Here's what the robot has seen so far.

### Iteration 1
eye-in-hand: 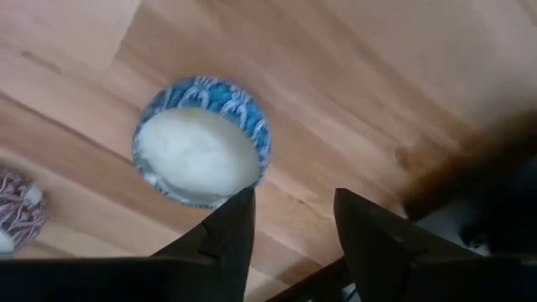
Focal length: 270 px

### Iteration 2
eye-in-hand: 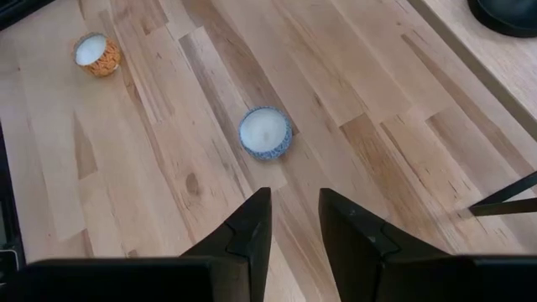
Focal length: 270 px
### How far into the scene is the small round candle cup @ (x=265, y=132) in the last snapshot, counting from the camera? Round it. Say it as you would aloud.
thirty-two centimetres

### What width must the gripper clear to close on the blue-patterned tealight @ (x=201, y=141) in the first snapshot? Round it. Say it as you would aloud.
six centimetres

